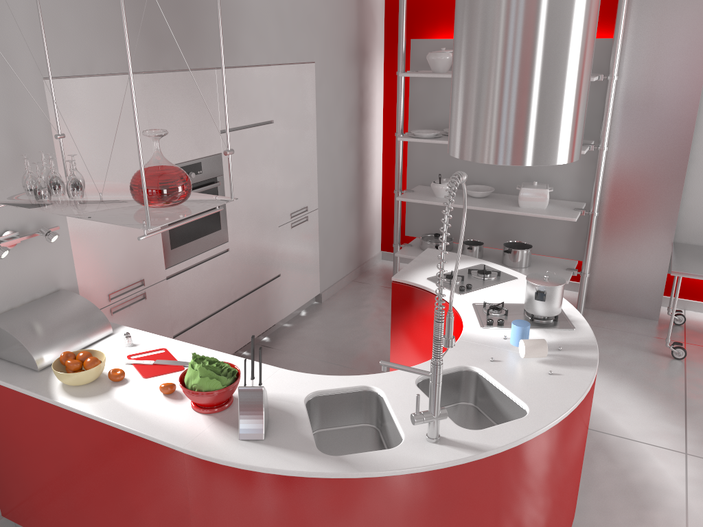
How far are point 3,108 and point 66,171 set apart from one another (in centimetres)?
35

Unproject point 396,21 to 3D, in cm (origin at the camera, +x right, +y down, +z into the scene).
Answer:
(42, -224, 564)

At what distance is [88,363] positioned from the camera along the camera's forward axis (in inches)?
96.8

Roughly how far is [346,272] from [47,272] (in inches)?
127

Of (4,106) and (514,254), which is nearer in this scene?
(4,106)

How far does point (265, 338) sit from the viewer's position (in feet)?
15.6

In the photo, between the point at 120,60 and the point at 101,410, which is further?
the point at 120,60

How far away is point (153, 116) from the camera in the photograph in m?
3.32

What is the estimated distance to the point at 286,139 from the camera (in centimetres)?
453

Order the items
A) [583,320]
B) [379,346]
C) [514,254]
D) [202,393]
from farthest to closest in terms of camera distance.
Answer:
[514,254], [379,346], [583,320], [202,393]

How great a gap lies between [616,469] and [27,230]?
10.5 feet

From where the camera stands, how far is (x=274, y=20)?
164 inches

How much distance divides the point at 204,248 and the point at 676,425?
3099 millimetres

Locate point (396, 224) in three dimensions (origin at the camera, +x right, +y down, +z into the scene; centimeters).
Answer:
(41, -35, 556)

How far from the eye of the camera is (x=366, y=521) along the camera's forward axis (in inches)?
79.8

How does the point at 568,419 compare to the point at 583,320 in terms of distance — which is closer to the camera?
the point at 568,419

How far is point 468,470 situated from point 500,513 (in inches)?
11.4

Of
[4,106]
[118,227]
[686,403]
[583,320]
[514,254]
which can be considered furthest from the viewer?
[514,254]

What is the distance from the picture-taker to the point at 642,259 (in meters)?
4.95

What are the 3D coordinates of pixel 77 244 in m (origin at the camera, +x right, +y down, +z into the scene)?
(-1.35, -0.09, 3.01)

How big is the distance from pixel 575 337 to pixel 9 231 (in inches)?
102

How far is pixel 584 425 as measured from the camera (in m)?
2.52

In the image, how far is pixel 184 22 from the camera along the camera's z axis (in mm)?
3418
